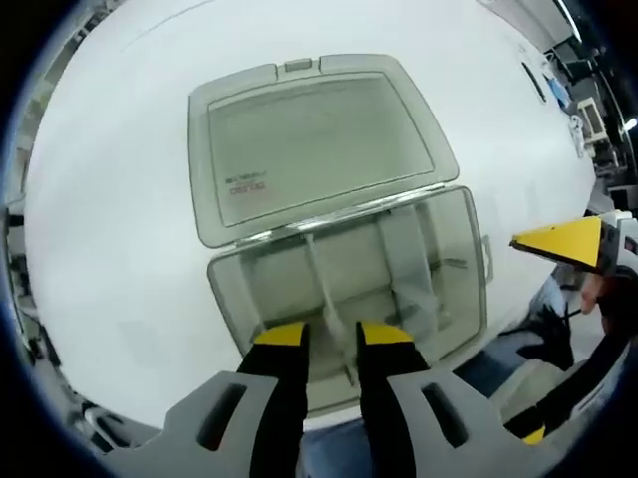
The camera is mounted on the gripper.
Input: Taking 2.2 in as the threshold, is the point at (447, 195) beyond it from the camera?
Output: Yep
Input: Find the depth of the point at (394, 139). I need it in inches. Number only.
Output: 5.5
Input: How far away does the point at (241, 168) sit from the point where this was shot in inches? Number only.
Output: 4.6
